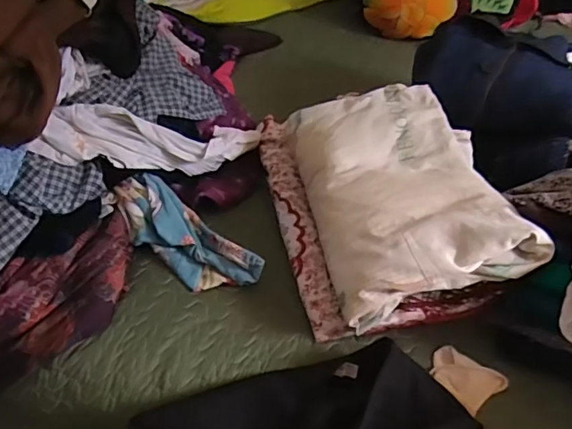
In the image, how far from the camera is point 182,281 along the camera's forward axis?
71.1 cm

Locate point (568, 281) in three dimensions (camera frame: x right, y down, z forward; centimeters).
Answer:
(32.0, 7.6, 59.1)

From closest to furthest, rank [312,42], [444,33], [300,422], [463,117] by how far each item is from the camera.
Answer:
[300,422]
[463,117]
[444,33]
[312,42]

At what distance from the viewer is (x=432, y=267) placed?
23.52 inches

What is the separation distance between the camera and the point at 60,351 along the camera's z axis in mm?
632

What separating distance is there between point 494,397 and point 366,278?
0.629ft

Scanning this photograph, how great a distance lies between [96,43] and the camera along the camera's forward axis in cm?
78.2

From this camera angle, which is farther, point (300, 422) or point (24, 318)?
point (24, 318)

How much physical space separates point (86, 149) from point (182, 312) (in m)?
0.271

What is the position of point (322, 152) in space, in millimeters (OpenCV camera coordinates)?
(53, -90, 759)

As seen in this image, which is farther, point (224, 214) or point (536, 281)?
point (224, 214)

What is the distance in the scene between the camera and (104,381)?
61.6cm

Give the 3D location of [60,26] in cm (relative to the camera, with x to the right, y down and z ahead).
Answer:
(-31.3, -26.1, 72.3)

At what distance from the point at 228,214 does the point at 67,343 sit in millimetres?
297

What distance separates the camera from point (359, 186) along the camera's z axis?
693mm

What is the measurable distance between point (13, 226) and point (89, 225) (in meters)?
0.098

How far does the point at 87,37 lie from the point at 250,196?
1.122ft

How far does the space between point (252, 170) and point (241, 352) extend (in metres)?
0.366

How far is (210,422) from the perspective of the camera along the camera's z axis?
1.868 feet

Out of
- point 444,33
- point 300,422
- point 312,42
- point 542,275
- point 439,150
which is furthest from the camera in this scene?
point 312,42

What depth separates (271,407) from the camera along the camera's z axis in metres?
0.557

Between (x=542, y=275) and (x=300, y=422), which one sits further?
(x=542, y=275)

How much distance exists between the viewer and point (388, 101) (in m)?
0.847
